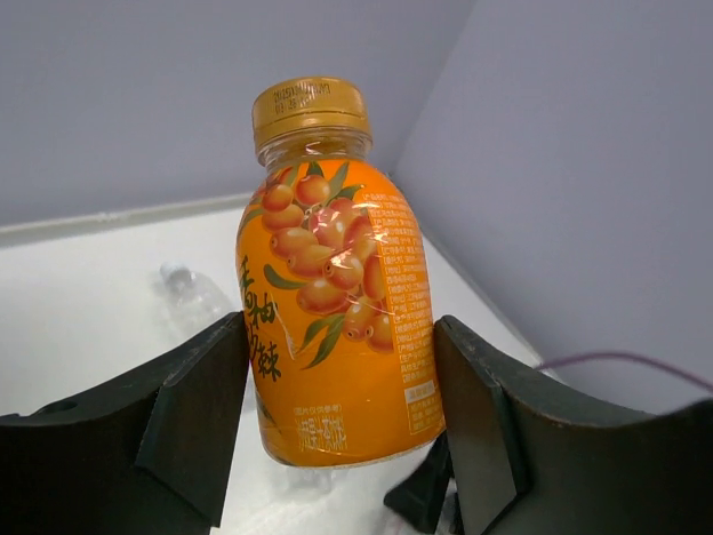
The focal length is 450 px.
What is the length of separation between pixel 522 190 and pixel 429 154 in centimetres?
21.3

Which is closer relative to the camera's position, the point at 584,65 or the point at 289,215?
the point at 289,215

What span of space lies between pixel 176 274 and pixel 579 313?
0.611 m

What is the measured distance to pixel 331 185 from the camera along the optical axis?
128 millimetres

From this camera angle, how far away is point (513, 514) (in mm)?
75

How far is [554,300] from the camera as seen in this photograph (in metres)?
0.728

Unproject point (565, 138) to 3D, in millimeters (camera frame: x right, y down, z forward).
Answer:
(314, -194, 669)

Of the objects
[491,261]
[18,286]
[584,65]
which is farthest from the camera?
[491,261]

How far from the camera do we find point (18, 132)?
499mm

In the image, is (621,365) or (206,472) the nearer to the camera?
(206,472)

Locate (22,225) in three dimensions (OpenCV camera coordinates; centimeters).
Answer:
(-43.2, -5.4, 57.8)

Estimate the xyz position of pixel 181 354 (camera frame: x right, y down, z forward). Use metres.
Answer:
(-0.042, 0.021, 0.106)

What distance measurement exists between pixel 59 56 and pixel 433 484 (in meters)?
0.573

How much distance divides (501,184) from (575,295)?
221 mm

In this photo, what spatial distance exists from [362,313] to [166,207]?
2.117 feet

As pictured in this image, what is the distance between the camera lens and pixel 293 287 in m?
0.121

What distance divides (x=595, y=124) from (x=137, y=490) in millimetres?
715

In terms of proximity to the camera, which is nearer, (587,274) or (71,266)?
(71,266)

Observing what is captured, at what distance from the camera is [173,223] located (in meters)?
0.681

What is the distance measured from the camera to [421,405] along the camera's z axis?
120 mm

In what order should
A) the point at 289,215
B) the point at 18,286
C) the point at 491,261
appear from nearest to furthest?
the point at 289,215, the point at 18,286, the point at 491,261

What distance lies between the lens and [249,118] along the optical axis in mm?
659

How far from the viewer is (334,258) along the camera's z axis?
12.0cm
